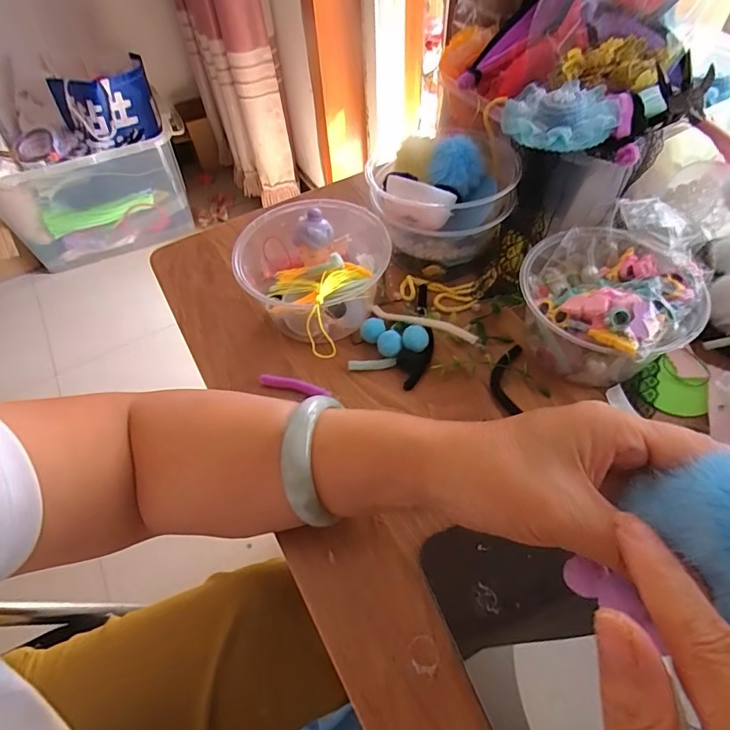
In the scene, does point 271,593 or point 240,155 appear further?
point 240,155

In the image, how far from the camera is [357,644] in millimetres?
249

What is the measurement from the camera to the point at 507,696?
0.755 feet

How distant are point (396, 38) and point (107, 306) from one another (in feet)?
3.89

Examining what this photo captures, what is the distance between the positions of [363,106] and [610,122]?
105.9 cm

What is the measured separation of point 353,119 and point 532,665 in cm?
131.2

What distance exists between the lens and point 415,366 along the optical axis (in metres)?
0.34

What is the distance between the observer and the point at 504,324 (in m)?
0.36

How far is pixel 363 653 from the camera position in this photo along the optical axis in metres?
0.25

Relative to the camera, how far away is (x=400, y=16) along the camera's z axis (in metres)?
1.05

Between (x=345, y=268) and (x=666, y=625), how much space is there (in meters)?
0.27

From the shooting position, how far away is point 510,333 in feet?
1.17

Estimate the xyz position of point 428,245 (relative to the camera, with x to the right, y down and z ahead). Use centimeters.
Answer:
(5.3, -9.9, 38.7)

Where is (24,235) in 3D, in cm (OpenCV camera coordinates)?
(-96.1, -36.5, 131.3)

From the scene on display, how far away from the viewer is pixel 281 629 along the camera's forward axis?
36.0 cm

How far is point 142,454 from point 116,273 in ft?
4.76

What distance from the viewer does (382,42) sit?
1.08m

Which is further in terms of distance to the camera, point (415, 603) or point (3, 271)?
point (3, 271)

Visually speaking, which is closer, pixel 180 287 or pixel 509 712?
pixel 509 712

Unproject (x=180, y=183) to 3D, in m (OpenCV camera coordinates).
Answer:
(-0.561, -0.552, 1.416)

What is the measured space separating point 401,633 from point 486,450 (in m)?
0.12

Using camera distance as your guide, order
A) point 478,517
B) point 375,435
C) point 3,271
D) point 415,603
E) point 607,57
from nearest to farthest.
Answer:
point 478,517
point 375,435
point 415,603
point 607,57
point 3,271

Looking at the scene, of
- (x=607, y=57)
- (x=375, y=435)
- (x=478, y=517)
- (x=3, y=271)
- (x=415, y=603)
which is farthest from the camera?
(x=3, y=271)
